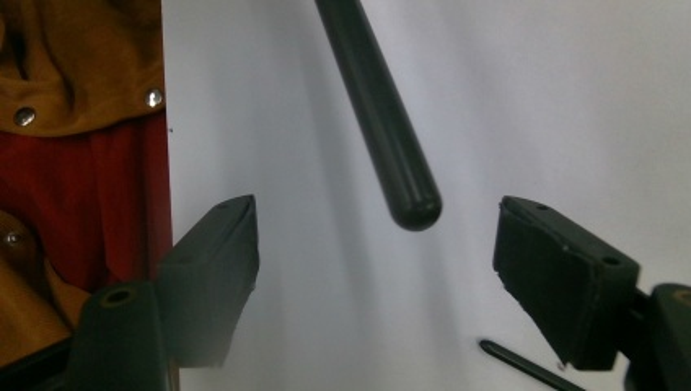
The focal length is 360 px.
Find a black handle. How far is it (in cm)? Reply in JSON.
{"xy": [411, 193], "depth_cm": 7.5}
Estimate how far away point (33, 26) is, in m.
0.249
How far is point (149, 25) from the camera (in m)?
0.283
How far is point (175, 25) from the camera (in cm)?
19.1
